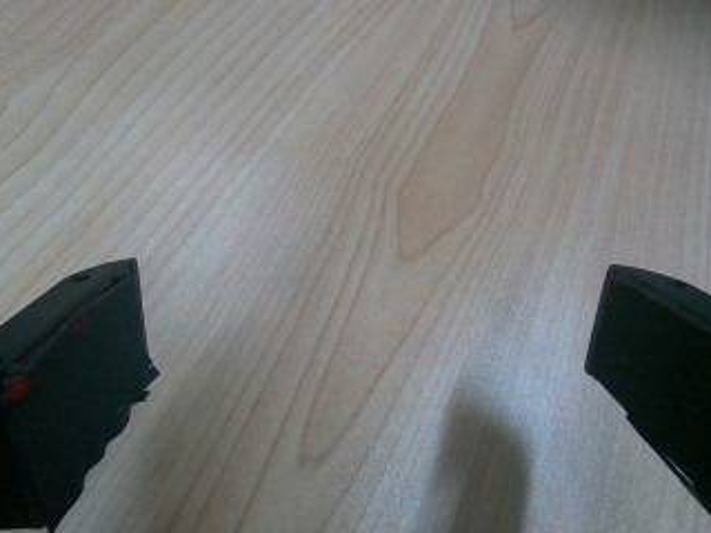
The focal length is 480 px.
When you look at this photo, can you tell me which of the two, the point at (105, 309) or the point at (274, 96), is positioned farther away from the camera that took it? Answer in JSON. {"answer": "point at (274, 96)"}
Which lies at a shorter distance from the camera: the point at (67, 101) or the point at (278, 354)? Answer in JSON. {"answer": "point at (278, 354)"}
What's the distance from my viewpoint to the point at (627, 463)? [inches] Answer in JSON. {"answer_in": 4.4}
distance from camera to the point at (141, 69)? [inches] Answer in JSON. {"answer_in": 6.2}
